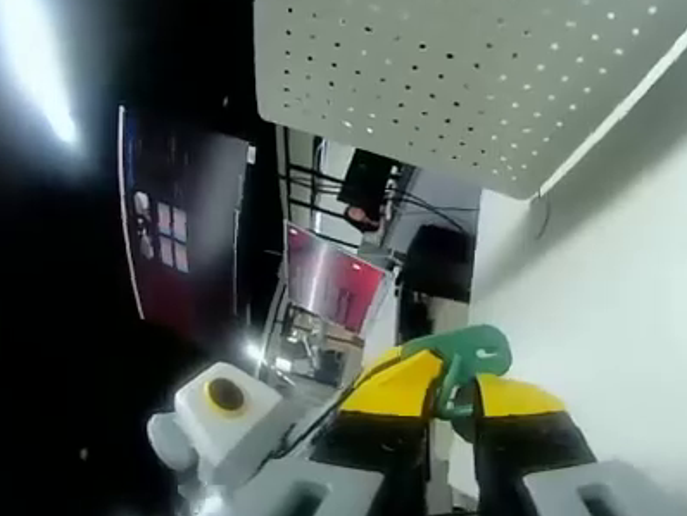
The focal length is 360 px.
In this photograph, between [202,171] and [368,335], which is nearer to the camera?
[202,171]

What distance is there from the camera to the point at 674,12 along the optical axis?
14.2cm

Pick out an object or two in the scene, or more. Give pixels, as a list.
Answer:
- green hook (463, 352)

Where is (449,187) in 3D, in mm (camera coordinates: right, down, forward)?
(710, -475, 2346)

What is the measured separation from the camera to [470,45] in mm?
257

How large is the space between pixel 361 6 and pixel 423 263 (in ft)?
8.190

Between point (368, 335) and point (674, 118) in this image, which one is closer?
point (674, 118)

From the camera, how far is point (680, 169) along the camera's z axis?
174 mm

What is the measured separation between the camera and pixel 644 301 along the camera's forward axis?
0.198 m

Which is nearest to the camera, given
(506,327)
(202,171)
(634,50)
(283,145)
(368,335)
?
(634,50)

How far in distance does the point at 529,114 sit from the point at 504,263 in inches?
9.47

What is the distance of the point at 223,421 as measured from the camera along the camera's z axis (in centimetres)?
18.9

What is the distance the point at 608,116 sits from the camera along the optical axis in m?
0.263

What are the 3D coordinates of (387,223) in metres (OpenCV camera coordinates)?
(0.369, -0.288, 3.031)

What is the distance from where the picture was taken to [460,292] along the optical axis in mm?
874

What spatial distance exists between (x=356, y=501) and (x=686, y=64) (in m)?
0.346

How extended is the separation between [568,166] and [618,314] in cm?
20.5

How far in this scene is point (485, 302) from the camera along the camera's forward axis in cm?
51.9
